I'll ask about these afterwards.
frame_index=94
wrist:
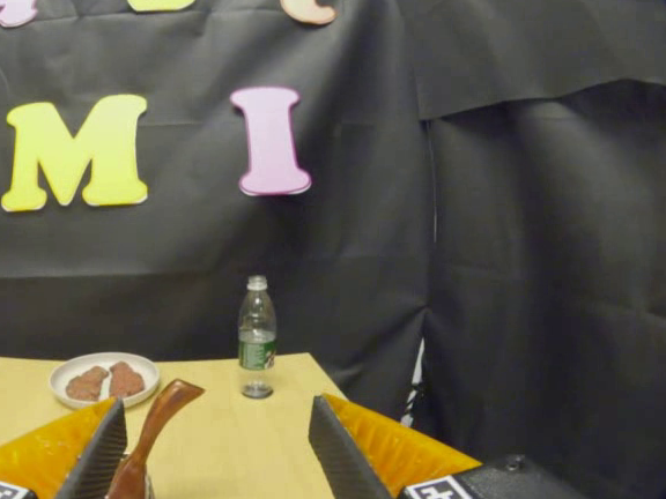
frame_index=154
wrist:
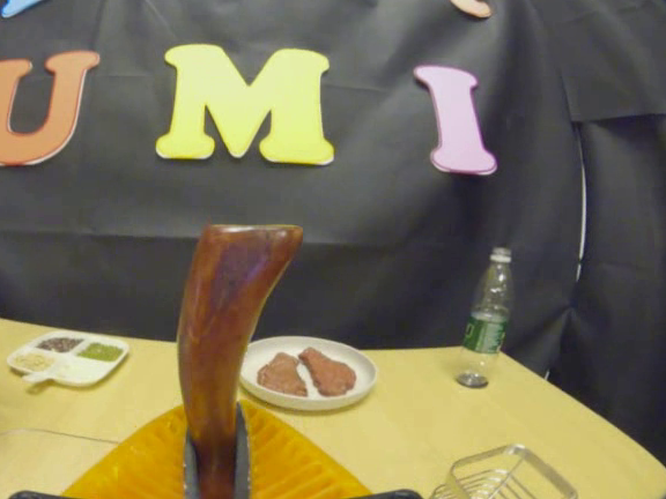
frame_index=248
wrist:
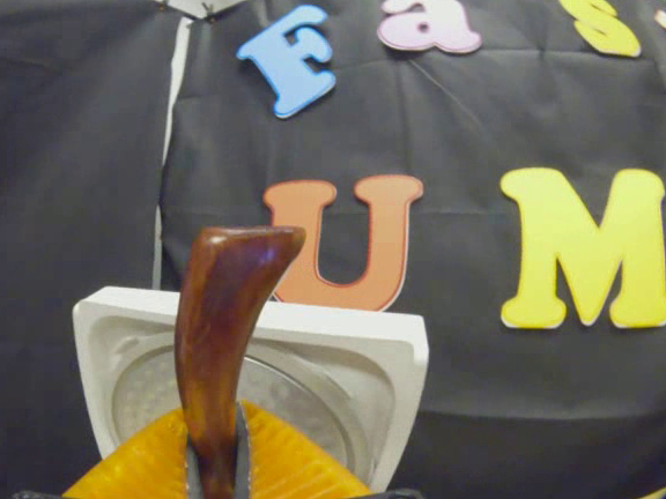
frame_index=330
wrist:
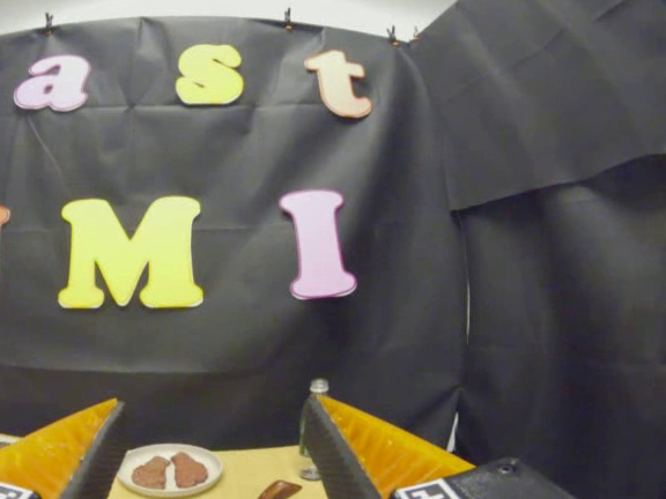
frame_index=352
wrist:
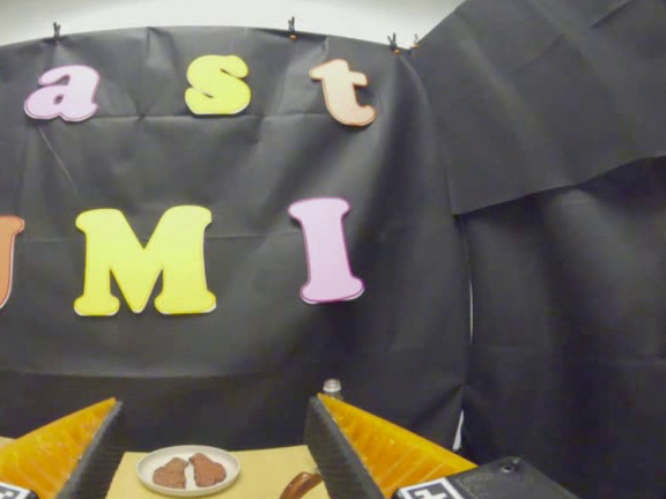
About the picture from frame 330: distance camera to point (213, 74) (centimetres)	90.7
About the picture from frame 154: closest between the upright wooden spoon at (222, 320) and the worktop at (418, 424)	upright wooden spoon
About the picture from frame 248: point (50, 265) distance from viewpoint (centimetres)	56.6
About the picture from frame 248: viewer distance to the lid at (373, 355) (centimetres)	13.8
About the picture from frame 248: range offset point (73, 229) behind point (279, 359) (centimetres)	45.6
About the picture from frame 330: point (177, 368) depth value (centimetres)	74.2
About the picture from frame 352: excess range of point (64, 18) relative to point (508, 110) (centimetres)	21.4
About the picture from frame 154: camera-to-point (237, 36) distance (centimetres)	65.3
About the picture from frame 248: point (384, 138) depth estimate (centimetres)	67.7
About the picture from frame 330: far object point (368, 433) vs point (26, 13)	point (26, 13)
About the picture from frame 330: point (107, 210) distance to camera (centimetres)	75.5
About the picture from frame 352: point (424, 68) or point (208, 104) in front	point (208, 104)
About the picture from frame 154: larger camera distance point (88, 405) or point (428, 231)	point (428, 231)
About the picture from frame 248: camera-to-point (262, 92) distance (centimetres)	78.0
